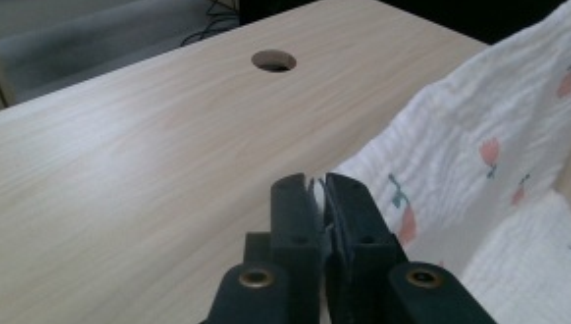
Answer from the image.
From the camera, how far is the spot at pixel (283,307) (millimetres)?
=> 63
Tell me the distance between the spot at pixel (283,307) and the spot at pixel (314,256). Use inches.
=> 0.6
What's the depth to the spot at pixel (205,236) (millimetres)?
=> 287
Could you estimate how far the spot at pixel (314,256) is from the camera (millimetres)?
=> 77
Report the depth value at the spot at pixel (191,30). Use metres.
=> 1.858
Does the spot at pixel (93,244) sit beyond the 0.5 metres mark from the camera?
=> no
